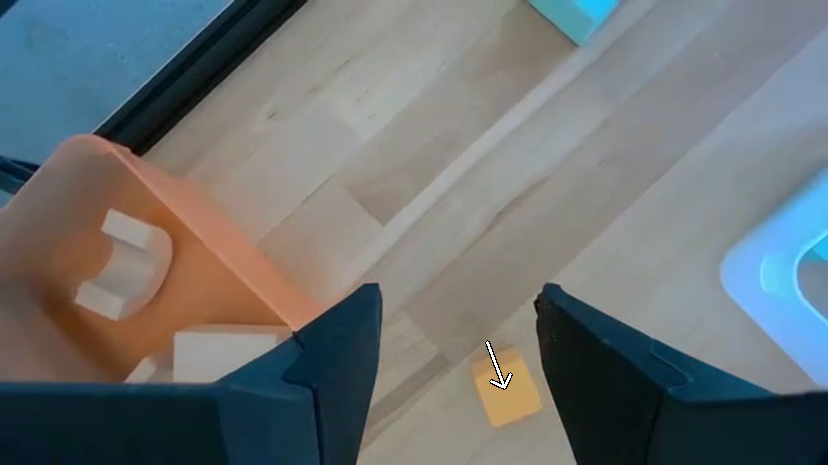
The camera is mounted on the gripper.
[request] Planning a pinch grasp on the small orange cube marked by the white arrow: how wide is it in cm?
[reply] 3.1 cm.
